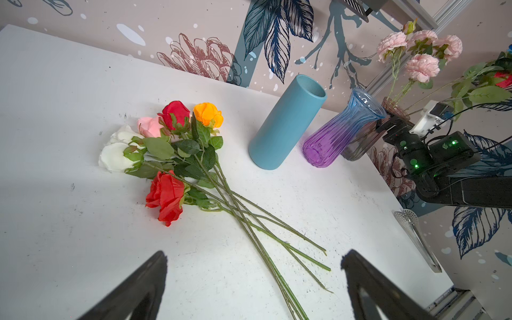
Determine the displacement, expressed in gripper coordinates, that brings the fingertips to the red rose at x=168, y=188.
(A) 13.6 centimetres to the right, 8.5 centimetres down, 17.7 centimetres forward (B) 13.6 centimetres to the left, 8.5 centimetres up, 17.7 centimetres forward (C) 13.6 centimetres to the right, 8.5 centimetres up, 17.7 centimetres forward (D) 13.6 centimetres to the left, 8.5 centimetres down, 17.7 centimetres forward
D
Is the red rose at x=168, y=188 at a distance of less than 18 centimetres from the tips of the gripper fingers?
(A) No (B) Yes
A
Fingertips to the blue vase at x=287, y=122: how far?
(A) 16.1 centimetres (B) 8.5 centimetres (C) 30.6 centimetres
C
